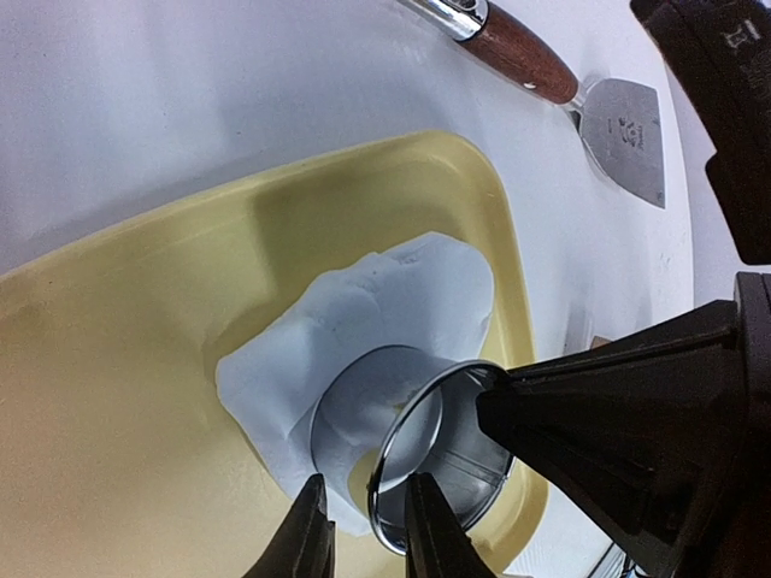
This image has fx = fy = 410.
Which direction, right or left, gets the brown handle over to the yellow board located at (133, 478)?
Left.
The brown handle stays put while the yellow board located at (133, 478) is moved to it. Is that move closer to the camera or farther from the camera?
Farther.
Should the yellow board located at (133, 478) go down or up in the frame in order to reach the brown handle?
Up.
